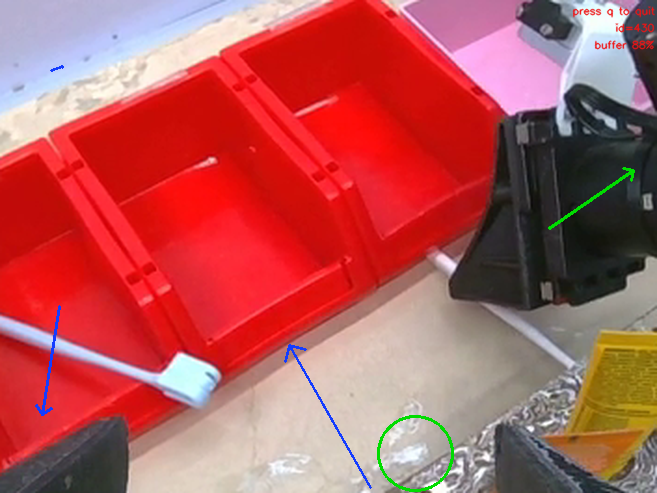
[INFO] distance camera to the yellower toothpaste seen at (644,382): 0.266 m
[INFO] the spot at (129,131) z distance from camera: 0.482 m
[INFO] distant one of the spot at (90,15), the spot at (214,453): the spot at (90,15)
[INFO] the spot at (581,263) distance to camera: 0.359 m
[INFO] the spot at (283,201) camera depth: 0.488 m
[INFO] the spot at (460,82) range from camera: 0.476 m
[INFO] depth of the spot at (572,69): 0.354 m
